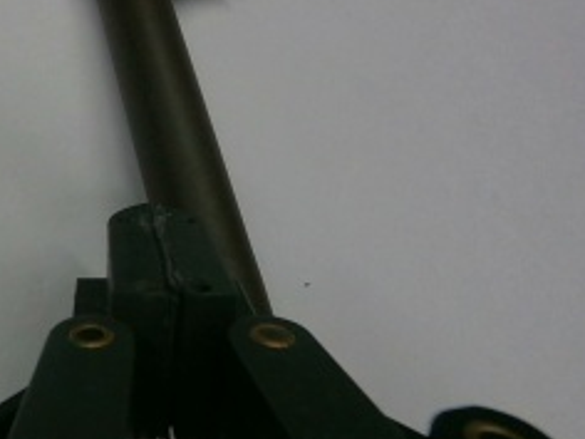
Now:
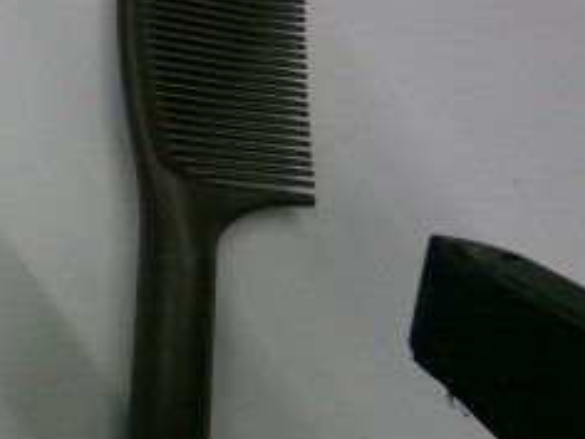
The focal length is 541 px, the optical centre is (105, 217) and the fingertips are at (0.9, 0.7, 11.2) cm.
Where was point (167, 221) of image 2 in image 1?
out of view
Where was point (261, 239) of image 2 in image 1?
[201, 18]
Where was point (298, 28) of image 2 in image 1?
out of view
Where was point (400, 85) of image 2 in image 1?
out of view
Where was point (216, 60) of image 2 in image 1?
out of view
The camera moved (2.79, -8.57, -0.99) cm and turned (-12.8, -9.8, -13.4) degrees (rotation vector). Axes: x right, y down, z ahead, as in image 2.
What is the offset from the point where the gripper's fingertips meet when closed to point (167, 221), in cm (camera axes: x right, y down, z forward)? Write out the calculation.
In image 1: out of view, so can't triangulate
Depth ≈ 12.5 cm
Right of the camera = (x − centre x) × depth ÷ focal length = (167 − 105) × 12.5 ÷ 541 = 1.4 cm
Down from the camera = (y − centre y) × depth ÷ focal length = (221 − 217) × 12.5 ÷ 541 = 0.1 cm
Offset = (right, down, depth) − fingertips = (1.4, 0.1, 12.5) − (0.9, 0.7, 11.2) = (0.5, -0.6, 1.3) cm
Would closing now pinch that exact spot? maybe
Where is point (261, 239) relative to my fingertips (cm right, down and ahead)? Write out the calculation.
In image 1: (201, 18)
Lens distortion: small
Without the rotation = (201, 18) rotated by (12.8, 9.8, 13.4) degrees = (386, -104)
Shift in y = -104 − 239 = -343 px
Pixels from centre = -104 − 217 = -321 px
Depth = (focal length × move down − pixels from centre × move ahead) ÷ shift = (541 × (-8.57) − (-321) × (-0.99)) ÷ (-343) = (-4636.37 − 317.79) ÷ (-343) = -4954.16 ÷ (-343) = 14.4 cm
Right of the camera = (x − centre x) × depth ÷ focal length = (261 − 105) × 14.4 ÷ 541 = 4.2 cm
Down from the camera = (y − centre y) × depth ÷ focal length = (239 − 217) × 14.4 ÷ 541 = 0.6 cm
Offset = (right, down, depth) − fingertips = (4.2, 0.6, 14.4) − (0.9, 0.7, 11.2) = (3.3, -0.1, 3.2) cm
Would closing now pinch that exact spot? no
